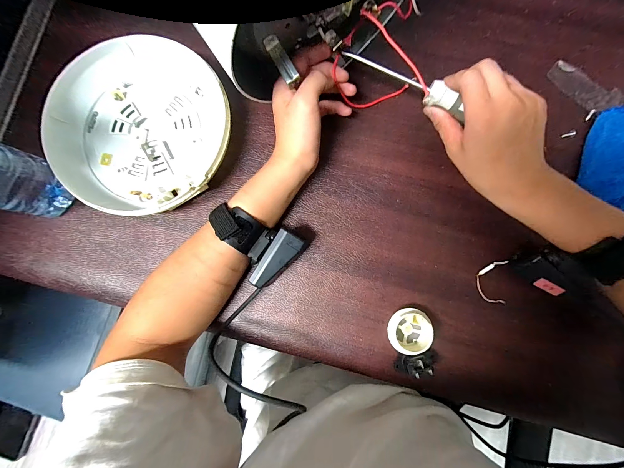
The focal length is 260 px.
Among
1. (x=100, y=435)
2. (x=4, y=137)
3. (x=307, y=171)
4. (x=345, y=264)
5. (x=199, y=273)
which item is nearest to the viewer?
(x=100, y=435)

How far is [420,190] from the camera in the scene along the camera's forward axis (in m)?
0.319

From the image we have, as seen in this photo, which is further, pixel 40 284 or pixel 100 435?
pixel 40 284

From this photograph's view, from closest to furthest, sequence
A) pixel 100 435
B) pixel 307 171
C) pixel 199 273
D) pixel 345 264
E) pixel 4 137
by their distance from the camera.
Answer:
pixel 100 435, pixel 199 273, pixel 307 171, pixel 345 264, pixel 4 137

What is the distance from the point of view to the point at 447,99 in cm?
25.9

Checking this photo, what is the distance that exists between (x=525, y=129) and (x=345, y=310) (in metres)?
0.242

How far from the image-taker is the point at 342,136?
12.86 inches

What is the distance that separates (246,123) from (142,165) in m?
0.135

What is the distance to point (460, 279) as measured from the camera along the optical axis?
306 millimetres

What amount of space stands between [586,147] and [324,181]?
31.3 cm

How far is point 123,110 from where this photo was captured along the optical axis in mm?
328

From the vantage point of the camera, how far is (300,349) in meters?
0.303

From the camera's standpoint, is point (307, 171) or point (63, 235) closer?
point (307, 171)

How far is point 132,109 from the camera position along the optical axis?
330 millimetres

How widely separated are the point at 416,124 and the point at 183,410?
384 mm

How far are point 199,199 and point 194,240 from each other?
0.086 metres

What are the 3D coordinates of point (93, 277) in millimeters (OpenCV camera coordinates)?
(-260, 52, 315)

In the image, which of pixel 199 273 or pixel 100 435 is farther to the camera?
pixel 199 273

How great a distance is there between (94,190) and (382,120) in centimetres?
35.2

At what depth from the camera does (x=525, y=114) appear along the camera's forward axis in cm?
22.1

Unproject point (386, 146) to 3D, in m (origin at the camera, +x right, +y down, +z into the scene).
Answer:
(0.091, -0.107, 0.325)

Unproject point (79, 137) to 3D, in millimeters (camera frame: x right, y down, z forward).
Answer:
(-284, -118, 323)

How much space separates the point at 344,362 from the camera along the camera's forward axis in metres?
0.303
